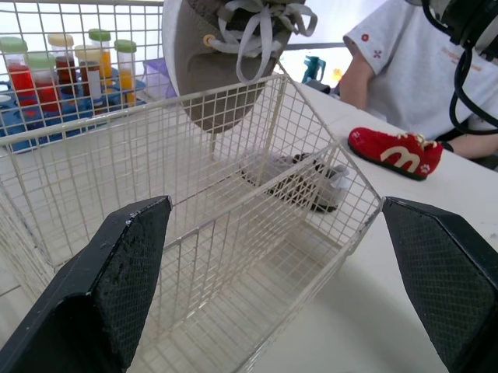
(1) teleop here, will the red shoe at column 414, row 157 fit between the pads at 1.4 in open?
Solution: no
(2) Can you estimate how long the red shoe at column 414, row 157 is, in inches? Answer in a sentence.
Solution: From one end to the other, the red shoe at column 414, row 157 is roughly 6.2 in.
